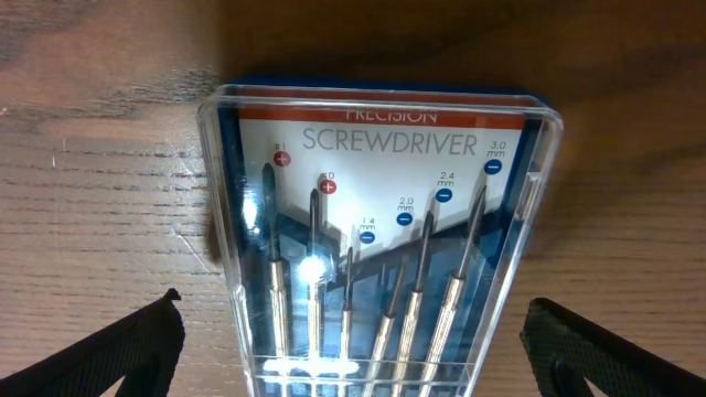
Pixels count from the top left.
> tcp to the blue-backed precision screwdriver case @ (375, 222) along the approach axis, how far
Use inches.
Roughly 0.5 inches ahead of the tips.
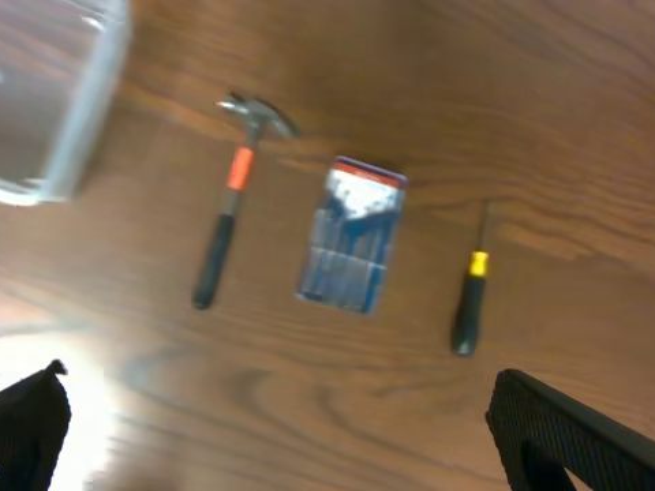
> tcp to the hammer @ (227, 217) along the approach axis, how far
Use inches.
Roughly 11.2 inches ahead of the tips.
